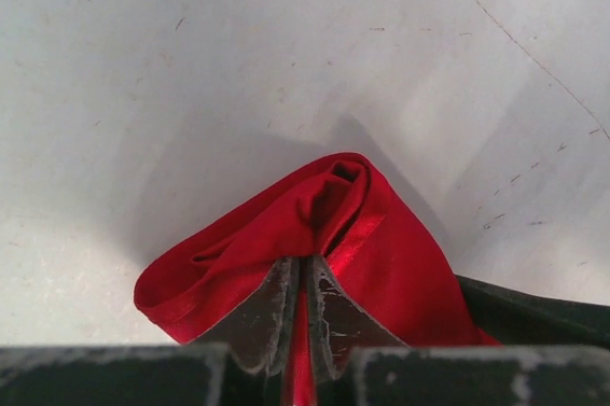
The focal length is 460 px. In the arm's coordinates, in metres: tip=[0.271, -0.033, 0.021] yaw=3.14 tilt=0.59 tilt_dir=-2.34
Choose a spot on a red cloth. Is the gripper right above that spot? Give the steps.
Red cloth: at (333, 212)
Spot straight below the gripper: (286, 242)
Offset right in the image: about 0.011 m
Offset up in the image: about 0.015 m
Image right, in the arm's axes = (cos(yaw), sin(yaw)) = (cos(3.14), sin(3.14)) = (-1.000, 0.002)
Image up, in the arm's axes = (-sin(yaw), cos(yaw)) = (-0.002, -1.000)
Move = offset right * image right + offset up * image up = 0.011 * (-1.000, 0.002) + 0.015 * (-0.002, -1.000) = (-0.011, -0.015) m
Target = tip + move = (0.271, -0.033) + (-0.011, -0.015) = (0.260, -0.048) m
Length of the move = sqrt((-0.011)^2 + (-0.015)^2) = 0.019 m
Lined up (within 0.02 m)? 0.019 < 0.02, so yes
